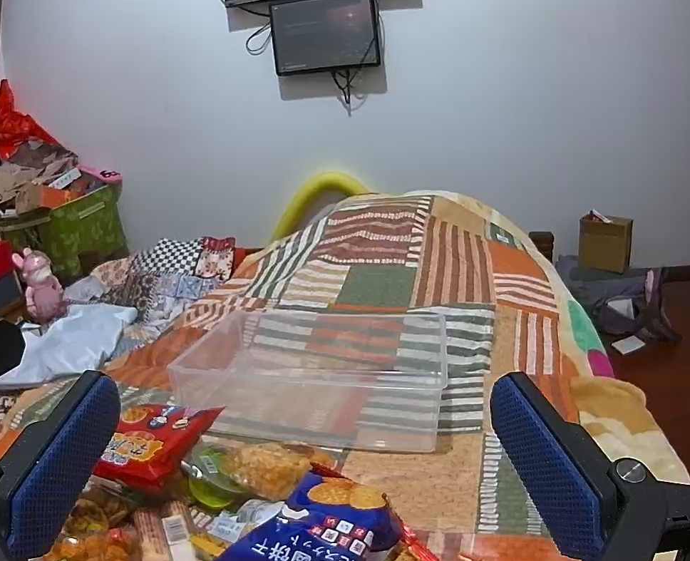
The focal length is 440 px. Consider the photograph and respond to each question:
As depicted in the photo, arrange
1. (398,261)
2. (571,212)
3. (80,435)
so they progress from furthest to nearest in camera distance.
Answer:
1. (571,212)
2. (398,261)
3. (80,435)

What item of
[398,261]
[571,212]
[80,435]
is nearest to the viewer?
[80,435]

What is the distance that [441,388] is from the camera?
34.6cm

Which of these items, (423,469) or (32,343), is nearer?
(423,469)

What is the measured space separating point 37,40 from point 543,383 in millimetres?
2456

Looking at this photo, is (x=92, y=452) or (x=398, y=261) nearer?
(x=92, y=452)

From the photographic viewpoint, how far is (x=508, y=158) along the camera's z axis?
1623 mm

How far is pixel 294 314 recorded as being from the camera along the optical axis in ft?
1.991

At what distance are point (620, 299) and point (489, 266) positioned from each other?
3.375ft

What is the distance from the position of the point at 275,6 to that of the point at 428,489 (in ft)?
5.353

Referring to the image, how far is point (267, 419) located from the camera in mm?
391

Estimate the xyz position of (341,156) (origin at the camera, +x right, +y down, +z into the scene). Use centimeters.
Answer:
(-1.2, -49.0, 170.2)

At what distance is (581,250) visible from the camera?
4.823 ft

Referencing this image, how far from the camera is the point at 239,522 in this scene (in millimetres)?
260

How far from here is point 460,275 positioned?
0.676 meters

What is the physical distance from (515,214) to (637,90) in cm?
79.0

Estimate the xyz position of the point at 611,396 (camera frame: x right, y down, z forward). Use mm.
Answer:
(301, 133, 419)

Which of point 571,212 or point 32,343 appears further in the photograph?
point 571,212

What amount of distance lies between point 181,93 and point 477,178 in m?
1.275

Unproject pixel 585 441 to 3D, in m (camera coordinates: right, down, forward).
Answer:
(0.054, 0.036, 0.082)

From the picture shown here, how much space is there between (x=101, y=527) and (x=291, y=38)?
5.275ft

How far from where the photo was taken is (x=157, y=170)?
5.923ft

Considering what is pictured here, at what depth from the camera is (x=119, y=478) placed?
27.6 cm
